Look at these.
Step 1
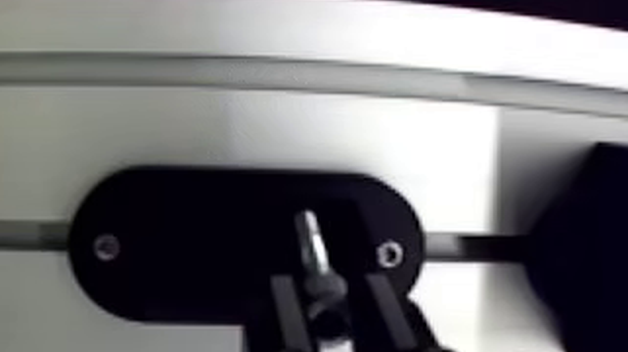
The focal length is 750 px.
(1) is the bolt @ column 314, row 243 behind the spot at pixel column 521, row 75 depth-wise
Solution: No.
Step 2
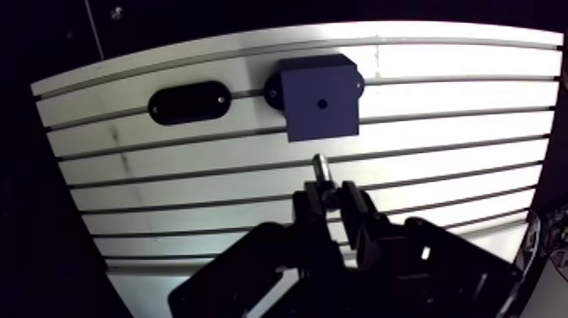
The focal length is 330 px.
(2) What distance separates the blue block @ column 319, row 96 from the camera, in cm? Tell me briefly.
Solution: Looks like 31.0cm.
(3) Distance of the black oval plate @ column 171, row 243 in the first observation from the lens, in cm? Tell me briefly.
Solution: Maybe 20.7cm.
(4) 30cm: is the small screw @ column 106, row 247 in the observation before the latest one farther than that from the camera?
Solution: No.
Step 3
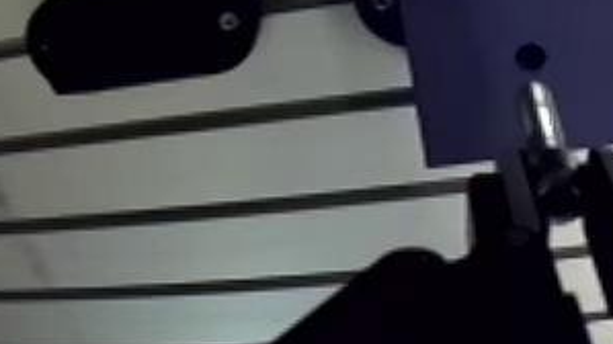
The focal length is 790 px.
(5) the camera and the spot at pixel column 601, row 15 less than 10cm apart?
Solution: No.
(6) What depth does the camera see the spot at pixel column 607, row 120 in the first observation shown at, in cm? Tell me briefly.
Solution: Roughly 23.8cm.
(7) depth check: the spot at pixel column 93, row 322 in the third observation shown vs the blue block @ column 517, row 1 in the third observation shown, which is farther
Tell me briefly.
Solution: The spot at pixel column 93, row 322 in the third observation shown is more distant.
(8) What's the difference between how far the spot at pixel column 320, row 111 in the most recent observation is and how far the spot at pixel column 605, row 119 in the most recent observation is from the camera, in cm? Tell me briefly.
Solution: Something like 9.7cm.
